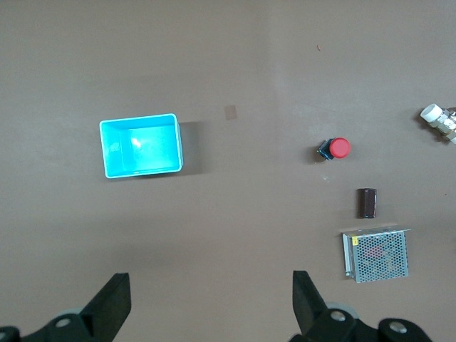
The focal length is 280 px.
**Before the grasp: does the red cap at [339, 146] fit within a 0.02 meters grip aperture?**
Nope.

